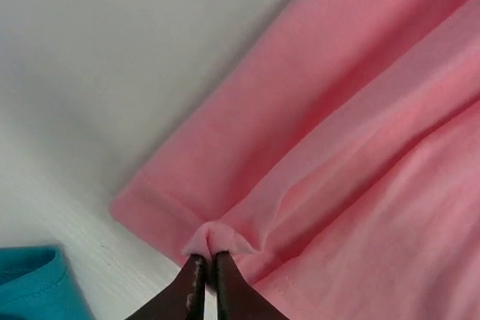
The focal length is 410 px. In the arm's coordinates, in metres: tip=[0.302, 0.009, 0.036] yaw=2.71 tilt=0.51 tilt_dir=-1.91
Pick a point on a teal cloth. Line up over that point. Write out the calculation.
Teal cloth: at (10, 286)
Spot straight below the gripper: (207, 258)
Offset right in the picture ≈ -0.084 m
Offset up in the picture ≈ -0.020 m
Picture right, in the arm's axes = (cos(yaw), sin(yaw)) = (cos(2.71), sin(2.71)) = (-0.908, 0.418)
Picture up, in the arm's axes = (-sin(yaw), cos(yaw)) = (-0.418, -0.908)
Move = offset right × picture right + offset up × picture up = -0.084 × (-0.908, 0.418) + (-0.020) × (-0.418, -0.908) = (0.085, -0.017) m
New position = tip + move = (0.302, 0.009) + (0.085, -0.017) = (0.387, -0.008) m
Length of the move = √(0.085² + (-0.017)²) = 0.087 m
Lined up before moving (within 0.02 m)? 0.087 ≥ 0.02, so no
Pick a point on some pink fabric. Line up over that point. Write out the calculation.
Pink fabric: at (357, 163)
Spot straight below the gripper: (207, 258)
Offset right in the picture ≈ 0.060 m
Offset up in the picture ≈ 0.029 m
Picture right, in the arm's axes = (cos(yaw), sin(yaw)) = (cos(2.71), sin(2.71)) = (-0.908, 0.418)
Picture up, in the arm's axes = (-sin(yaw), cos(yaw)) = (-0.418, -0.908)
Move = offset right × picture right + offset up × picture up = 0.060 × (-0.908, 0.418) + 0.029 × (-0.418, -0.908) = (-0.067, -0.001) m
New position = tip + move = (0.302, 0.009) + (-0.067, -0.001) = (0.235, 0.008) m
Length of the move = √((-0.067)² + (-0.001)²) = 0.067 m
Lined up before moving (within 0.02 m)? 0.067 ≥ 0.02, so no
